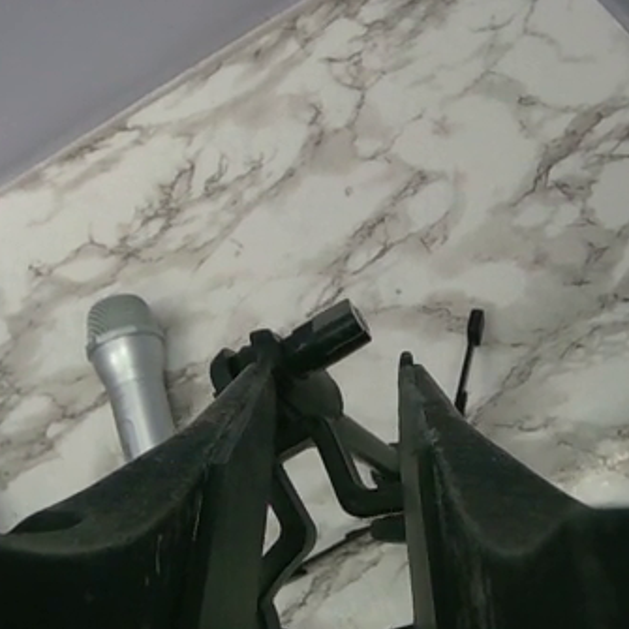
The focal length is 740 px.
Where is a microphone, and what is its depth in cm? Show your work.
Position in the image: (126, 352)
Edges: (104, 384), (164, 361)
Apparent size = √((164 - 104)² + (384 - 361)²) = 64 px
Actual size ≈ 4.0 cm
Depth = focal length × actual size / apparent size = 740 × 4.0 / 64 = 46.2 cm
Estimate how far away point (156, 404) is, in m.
0.458
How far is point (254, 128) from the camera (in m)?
0.554
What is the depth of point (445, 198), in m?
0.493
